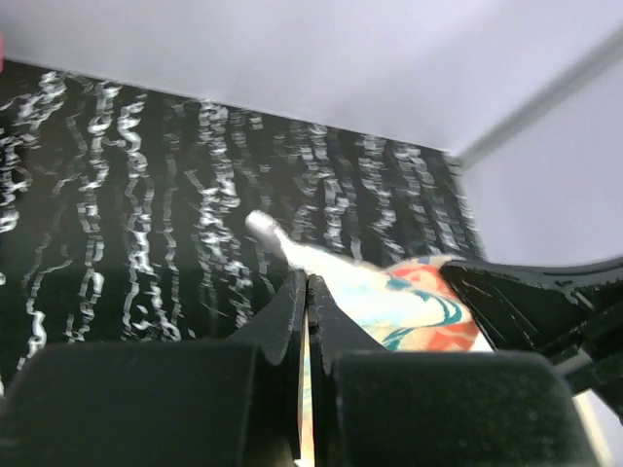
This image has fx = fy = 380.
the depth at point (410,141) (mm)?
Its depth is about 896 mm.
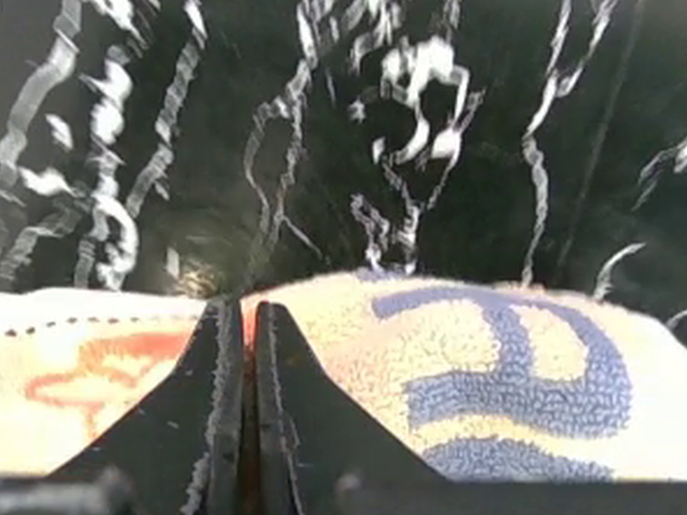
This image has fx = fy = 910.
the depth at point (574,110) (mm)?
Its depth is about 316 mm.
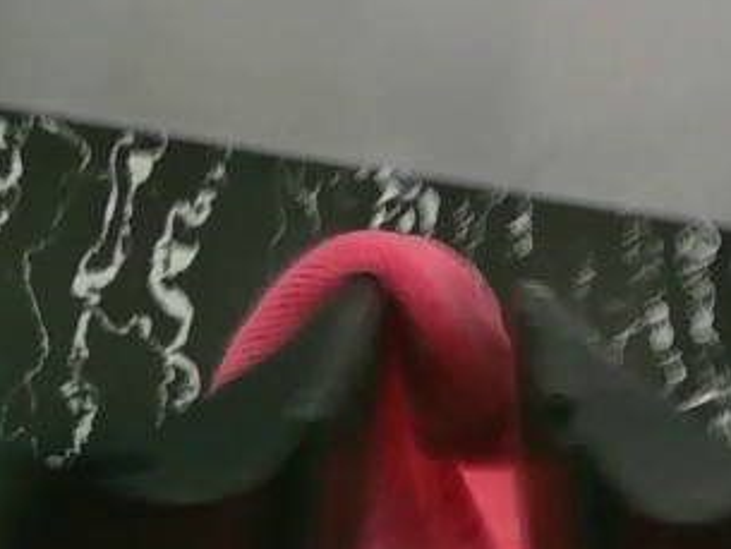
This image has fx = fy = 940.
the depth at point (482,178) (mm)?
Its depth is about 609 mm.
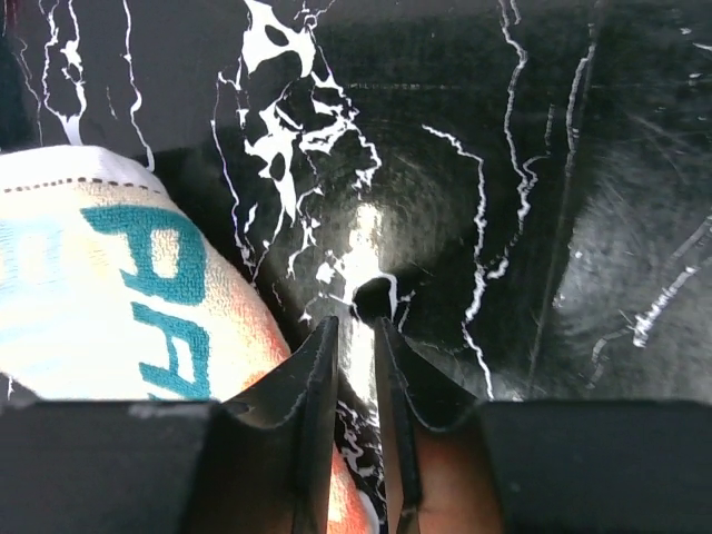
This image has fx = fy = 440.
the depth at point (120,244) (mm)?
Its depth is about 150 mm.
